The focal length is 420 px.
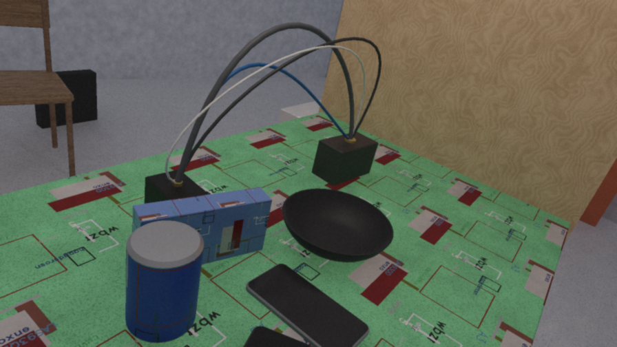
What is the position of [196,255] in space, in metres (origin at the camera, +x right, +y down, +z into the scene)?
(-0.110, 0.080, 0.411)

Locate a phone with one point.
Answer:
(307, 308)

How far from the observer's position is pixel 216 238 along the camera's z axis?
1.791 feet

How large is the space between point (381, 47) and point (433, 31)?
13.6 centimetres

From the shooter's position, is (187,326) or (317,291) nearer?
(187,326)

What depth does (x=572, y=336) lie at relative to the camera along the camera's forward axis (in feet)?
6.372

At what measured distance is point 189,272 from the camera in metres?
0.409

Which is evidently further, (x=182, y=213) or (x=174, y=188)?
(x=174, y=188)

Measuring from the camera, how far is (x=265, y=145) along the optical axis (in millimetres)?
930

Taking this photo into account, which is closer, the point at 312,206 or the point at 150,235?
the point at 150,235

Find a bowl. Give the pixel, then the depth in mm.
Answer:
(337, 224), 699 mm

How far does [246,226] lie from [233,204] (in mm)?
44

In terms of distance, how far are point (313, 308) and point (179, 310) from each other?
6.63 inches

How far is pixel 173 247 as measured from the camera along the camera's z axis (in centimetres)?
41.0

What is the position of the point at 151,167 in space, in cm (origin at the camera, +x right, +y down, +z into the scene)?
(-28.1, -1.0, 74.7)

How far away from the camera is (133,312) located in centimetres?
42.2

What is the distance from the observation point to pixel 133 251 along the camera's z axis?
15.54 inches

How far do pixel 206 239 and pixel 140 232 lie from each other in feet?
0.415

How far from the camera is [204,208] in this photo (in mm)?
517

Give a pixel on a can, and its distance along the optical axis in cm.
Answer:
(162, 280), 39.5 cm
